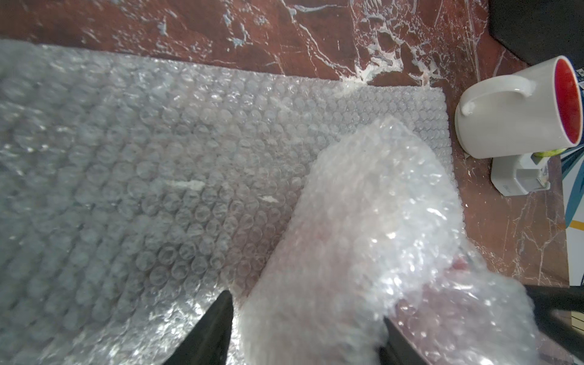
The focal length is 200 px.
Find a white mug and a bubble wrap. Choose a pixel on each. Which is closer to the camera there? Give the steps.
White mug: pixel (518, 114), depth: about 20.4 cm
Bubble wrap: pixel (157, 157), depth: about 11.9 cm
Depths: 11.9 < 20.4
Closer: bubble wrap
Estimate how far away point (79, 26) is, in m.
0.108
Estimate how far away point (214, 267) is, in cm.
12.8
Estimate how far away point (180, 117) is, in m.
0.126
